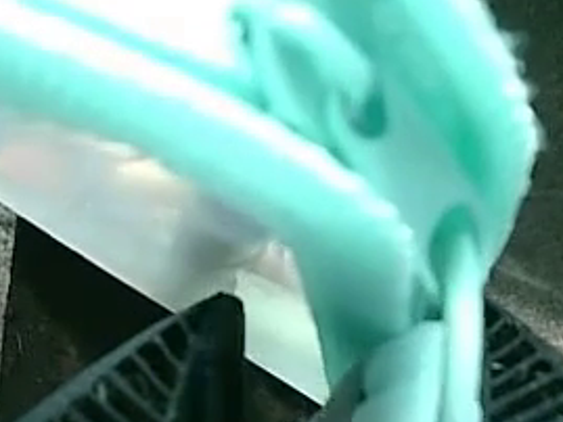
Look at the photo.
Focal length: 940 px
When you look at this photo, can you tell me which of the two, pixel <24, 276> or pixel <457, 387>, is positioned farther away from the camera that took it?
The farther one is pixel <24, 276>.
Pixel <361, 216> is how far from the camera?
That's 10.2 cm.
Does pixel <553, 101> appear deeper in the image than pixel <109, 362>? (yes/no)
Yes.
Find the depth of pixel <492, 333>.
The camera is 12.0 cm from pixel <492, 333>.
